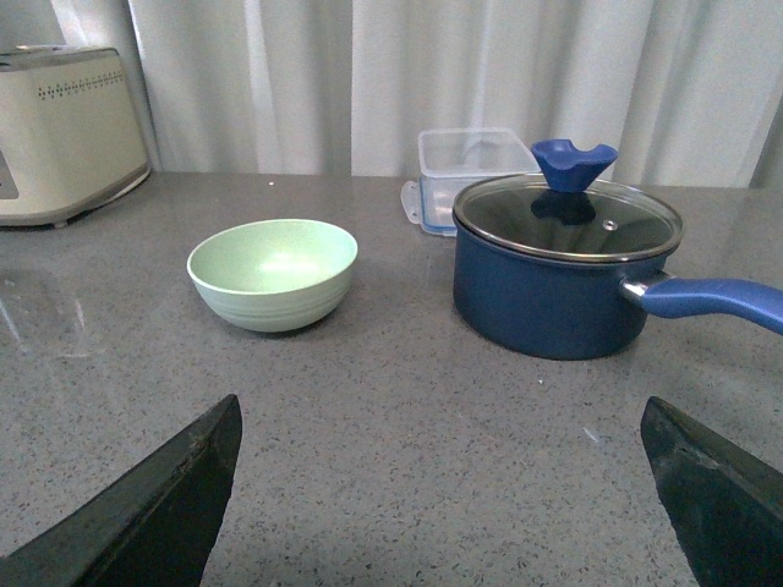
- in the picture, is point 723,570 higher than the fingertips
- No
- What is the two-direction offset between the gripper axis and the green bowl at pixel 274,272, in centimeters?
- Left by 11.7 cm; down by 13.4 cm
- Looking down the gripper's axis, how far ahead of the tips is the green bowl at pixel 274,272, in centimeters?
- 32.5 cm
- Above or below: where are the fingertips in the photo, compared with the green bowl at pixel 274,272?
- Below
